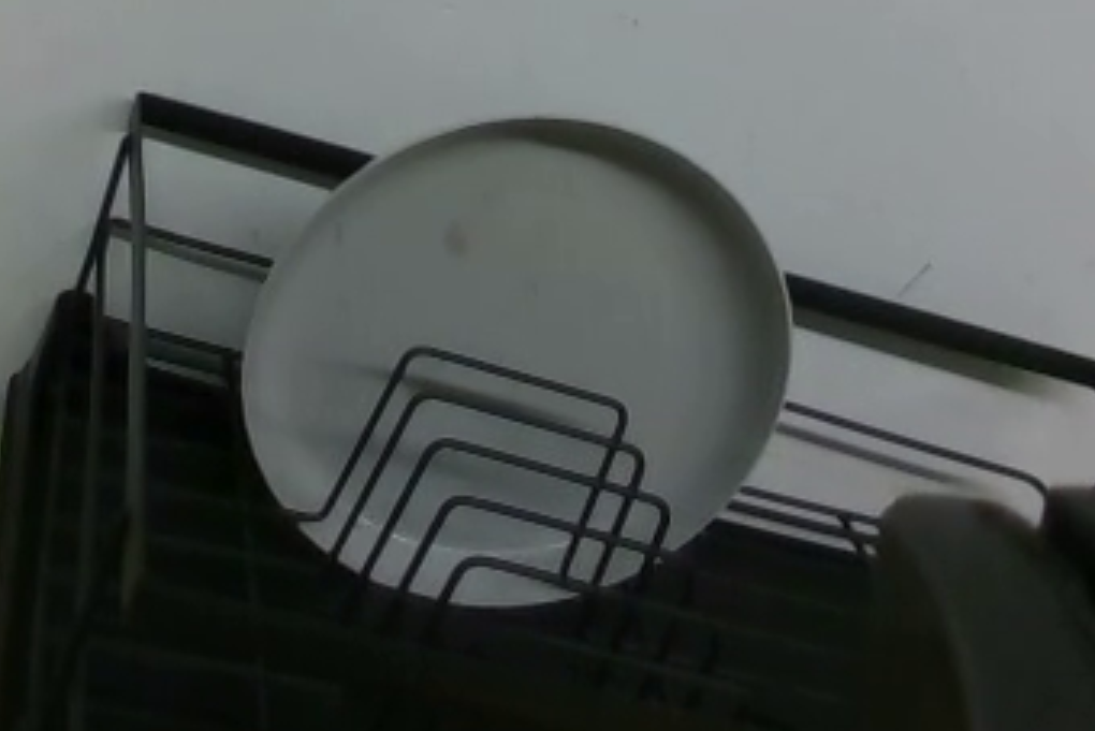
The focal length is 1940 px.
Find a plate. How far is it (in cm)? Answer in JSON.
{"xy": [574, 259], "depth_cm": 68.4}
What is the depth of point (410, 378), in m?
0.694
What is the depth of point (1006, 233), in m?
0.759
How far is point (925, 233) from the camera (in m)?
0.757
